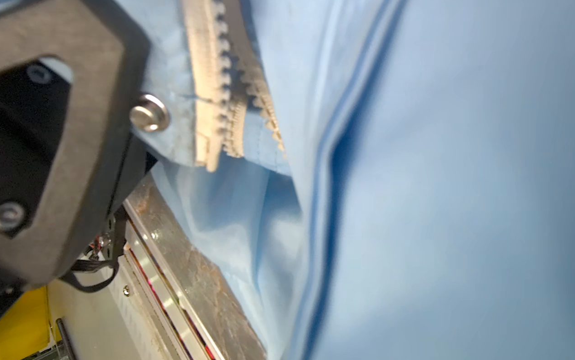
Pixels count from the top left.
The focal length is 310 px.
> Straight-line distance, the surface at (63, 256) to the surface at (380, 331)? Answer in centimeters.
8.7 centimeters
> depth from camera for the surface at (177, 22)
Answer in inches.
2.4 inches
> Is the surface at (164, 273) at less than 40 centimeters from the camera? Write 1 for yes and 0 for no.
1
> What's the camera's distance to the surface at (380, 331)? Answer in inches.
2.5 inches
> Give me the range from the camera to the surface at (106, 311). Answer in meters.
0.409 meters
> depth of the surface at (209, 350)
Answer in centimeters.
8.2 centimeters
